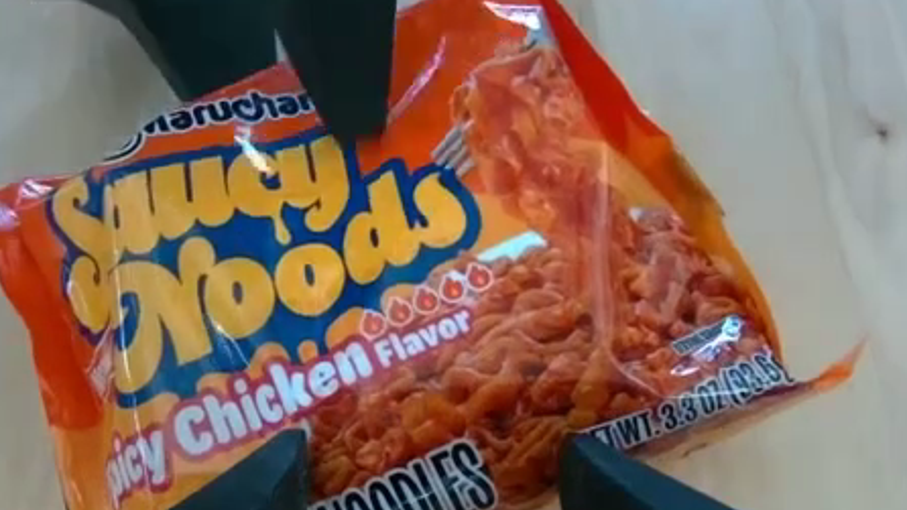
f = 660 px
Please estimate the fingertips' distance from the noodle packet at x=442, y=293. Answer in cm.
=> It measures 2.8 cm.
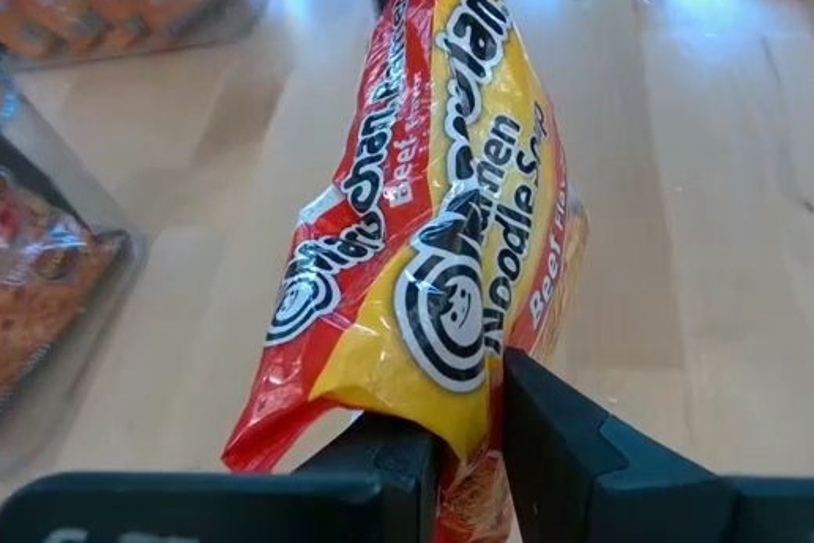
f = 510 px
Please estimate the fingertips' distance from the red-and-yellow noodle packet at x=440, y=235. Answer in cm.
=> It measures 3.6 cm.
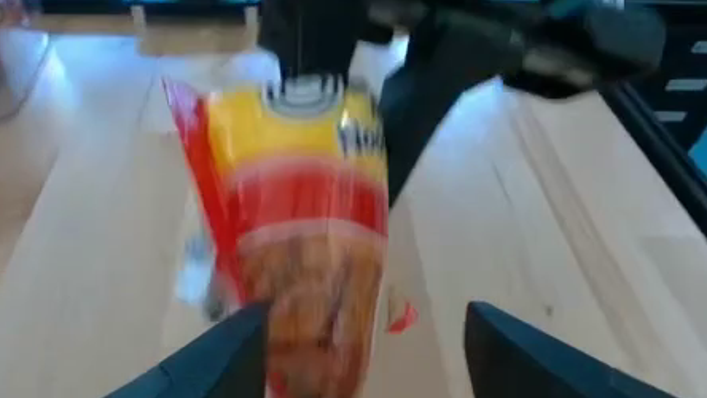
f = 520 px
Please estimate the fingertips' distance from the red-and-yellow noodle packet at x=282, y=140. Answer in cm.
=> It measures 5.0 cm.
